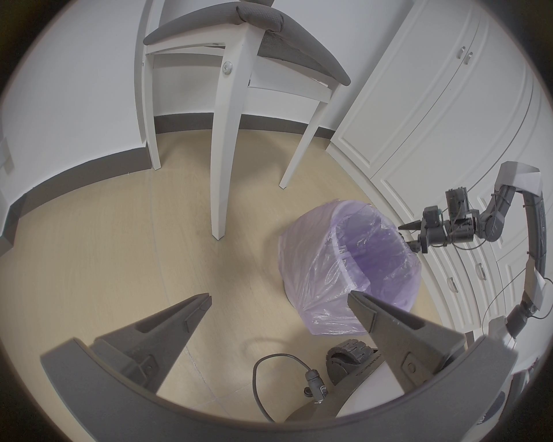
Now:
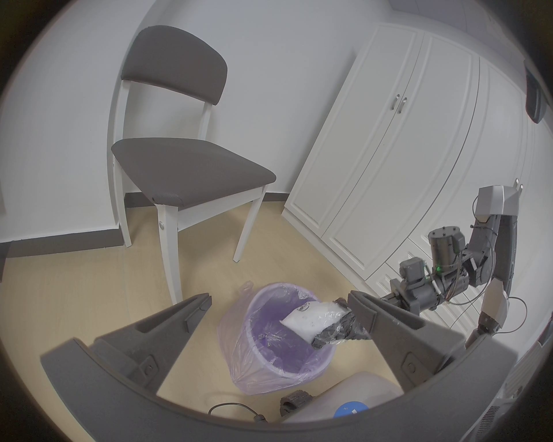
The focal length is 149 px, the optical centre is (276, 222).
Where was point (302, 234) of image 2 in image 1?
[348, 174]
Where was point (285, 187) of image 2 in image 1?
[331, 123]
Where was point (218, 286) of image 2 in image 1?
[264, 211]
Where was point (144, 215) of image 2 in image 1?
[175, 139]
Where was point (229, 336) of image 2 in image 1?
[303, 259]
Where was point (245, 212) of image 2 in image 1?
[288, 142]
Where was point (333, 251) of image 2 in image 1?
[382, 195]
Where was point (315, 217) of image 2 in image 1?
[367, 155]
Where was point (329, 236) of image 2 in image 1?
[380, 178]
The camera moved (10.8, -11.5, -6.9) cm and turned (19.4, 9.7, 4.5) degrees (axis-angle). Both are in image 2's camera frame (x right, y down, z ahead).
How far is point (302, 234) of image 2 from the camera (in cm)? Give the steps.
Match in image 1: (348, 174)
Lens distortion: too large to triangulate
Depth ~ 111.7 cm
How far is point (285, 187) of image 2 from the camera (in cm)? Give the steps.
Match in image 1: (331, 123)
Lens distortion: too large to triangulate
Depth ~ 137.8 cm
